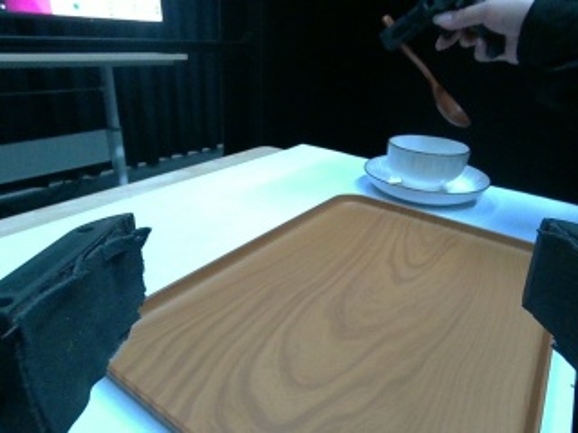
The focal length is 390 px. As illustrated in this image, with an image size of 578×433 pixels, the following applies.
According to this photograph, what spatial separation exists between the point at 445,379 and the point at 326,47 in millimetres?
1032

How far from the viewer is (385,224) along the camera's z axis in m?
0.47

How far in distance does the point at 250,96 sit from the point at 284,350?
1.24 metres

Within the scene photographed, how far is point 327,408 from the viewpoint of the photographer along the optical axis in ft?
0.76

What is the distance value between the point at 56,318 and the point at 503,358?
29.8 centimetres

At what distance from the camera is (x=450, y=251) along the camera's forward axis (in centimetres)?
41.5

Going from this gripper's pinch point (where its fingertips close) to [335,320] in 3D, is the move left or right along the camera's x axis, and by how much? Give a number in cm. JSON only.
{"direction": "right", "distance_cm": 2.4}

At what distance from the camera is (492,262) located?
0.40m

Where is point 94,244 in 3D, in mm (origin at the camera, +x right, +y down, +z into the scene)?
(-37, 5, 75)

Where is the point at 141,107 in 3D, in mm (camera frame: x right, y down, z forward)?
(-905, -673, 2425)

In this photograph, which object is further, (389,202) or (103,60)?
(103,60)

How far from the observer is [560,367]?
0.27 metres

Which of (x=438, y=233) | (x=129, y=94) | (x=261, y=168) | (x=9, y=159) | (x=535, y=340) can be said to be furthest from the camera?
(x=129, y=94)

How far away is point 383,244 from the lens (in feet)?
1.39

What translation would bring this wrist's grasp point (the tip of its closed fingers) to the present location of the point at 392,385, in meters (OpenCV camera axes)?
(0.055, 0.101, 0.137)

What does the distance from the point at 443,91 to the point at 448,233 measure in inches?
8.07

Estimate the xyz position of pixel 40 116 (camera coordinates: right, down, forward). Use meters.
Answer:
(-1.237, -0.500, 1.965)

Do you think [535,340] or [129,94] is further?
[129,94]

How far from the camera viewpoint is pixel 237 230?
0.45 m

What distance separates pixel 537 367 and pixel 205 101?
108.09 inches

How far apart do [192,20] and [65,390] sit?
105.93 inches

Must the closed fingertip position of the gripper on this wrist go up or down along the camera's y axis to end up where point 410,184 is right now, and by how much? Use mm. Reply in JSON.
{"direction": "up", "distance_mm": 52}

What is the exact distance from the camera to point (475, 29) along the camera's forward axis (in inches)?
18.94

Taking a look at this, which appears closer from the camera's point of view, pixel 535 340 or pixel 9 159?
pixel 535 340

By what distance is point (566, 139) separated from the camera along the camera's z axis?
68.4 centimetres

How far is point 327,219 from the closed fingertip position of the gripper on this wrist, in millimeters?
367

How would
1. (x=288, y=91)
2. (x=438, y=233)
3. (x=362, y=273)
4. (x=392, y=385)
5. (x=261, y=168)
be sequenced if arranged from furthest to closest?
(x=288, y=91)
(x=261, y=168)
(x=438, y=233)
(x=362, y=273)
(x=392, y=385)
